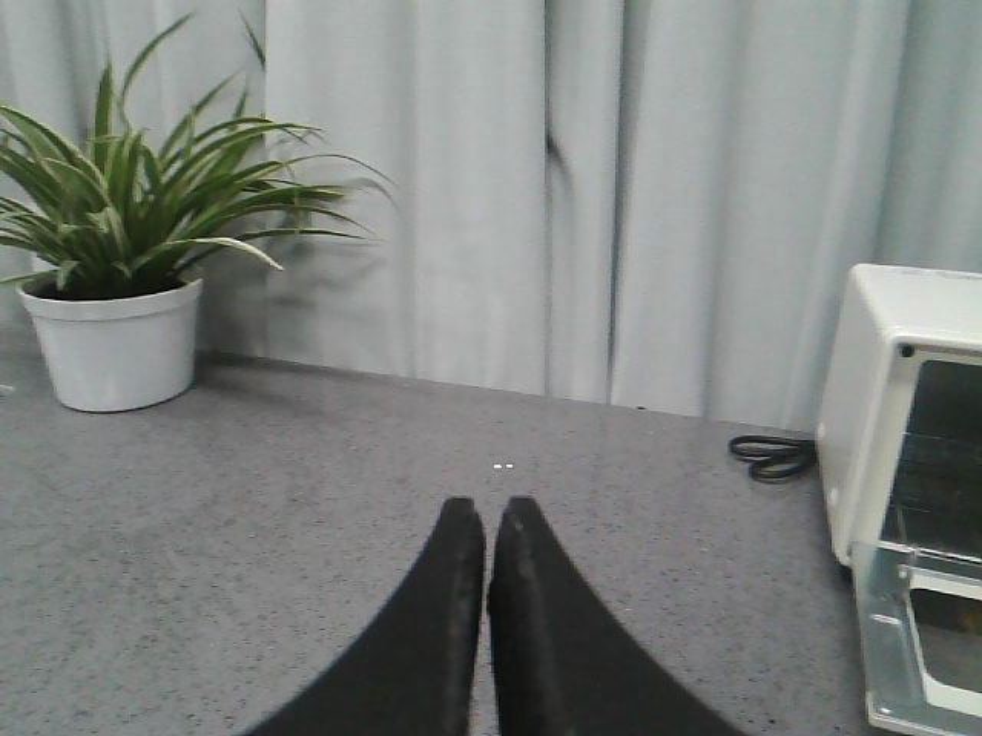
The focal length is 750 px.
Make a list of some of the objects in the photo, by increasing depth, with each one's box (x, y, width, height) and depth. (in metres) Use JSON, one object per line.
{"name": "white toaster oven", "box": [816, 264, 166, 472], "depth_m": 0.517}
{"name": "black power cord", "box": [727, 434, 91, 49], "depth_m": 0.739}
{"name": "potted green plant", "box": [0, 17, 351, 394], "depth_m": 0.768}
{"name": "white curtain", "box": [0, 0, 982, 429], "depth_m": 0.789}

